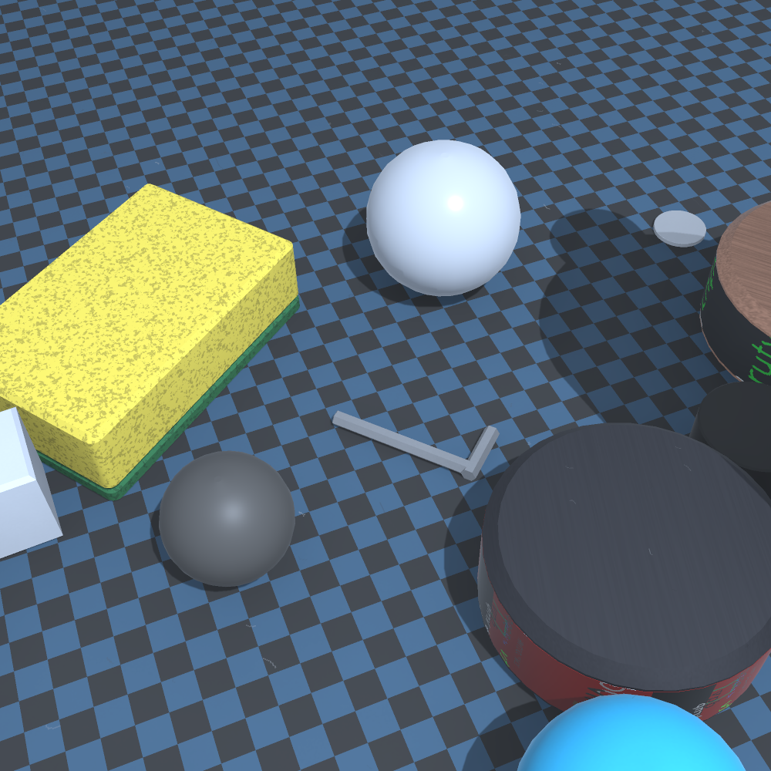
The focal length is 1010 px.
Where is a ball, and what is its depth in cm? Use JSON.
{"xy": [443, 217], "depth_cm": 34.5}
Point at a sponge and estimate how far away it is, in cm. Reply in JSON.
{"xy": [139, 333], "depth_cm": 33.1}
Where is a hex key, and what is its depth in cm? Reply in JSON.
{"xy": [422, 449], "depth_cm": 33.4}
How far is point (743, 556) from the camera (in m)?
0.27
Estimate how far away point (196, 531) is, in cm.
28.0
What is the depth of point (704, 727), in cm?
22.8
